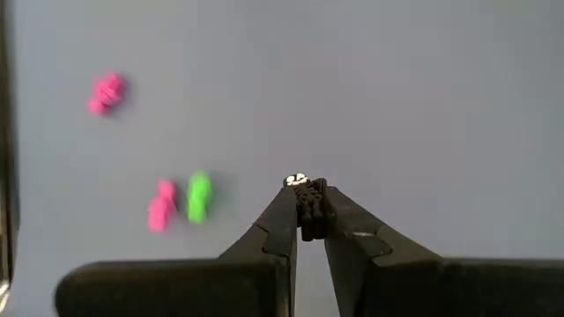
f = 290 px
Of the surface at [194, 270] and the surface at [400, 21], the lower depth value goes to the surface at [194, 270].
The surface at [417, 254] lies at roughly 6.1 cm from the camera.
The camera is separated from the surface at [347, 129] by 18.7 cm.
The camera sees the surface at [178, 184] at a depth of 21.7 cm.
